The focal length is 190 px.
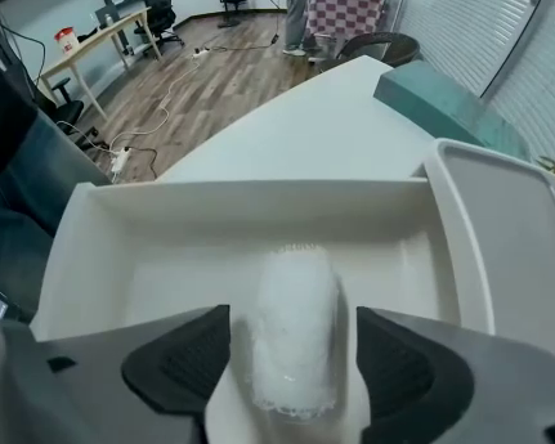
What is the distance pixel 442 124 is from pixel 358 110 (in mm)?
103

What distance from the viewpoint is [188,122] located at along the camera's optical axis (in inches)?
55.14

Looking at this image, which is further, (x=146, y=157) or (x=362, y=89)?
(x=146, y=157)

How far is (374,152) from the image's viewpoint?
0.580 feet

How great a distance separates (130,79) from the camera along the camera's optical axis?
1.913 meters

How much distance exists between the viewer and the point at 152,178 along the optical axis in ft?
3.907

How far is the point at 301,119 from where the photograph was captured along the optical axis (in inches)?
7.92

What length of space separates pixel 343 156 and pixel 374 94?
0.129 m

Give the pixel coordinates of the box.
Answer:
(121, 227)

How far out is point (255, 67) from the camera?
1.736 meters

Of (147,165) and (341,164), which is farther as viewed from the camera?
(147,165)

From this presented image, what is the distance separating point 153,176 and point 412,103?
4.730 feet

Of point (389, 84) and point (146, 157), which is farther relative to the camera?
point (146, 157)

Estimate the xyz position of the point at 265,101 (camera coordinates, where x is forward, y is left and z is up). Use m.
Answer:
(1.465, 0.107, 1.016)

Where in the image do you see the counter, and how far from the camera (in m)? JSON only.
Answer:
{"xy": [301, 140], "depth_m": 0.186}

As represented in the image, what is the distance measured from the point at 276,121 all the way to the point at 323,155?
2.79 inches

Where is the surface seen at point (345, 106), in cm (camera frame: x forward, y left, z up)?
(20.8, -8.3, 14.3)

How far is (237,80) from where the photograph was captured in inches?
64.32

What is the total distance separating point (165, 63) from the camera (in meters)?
1.983
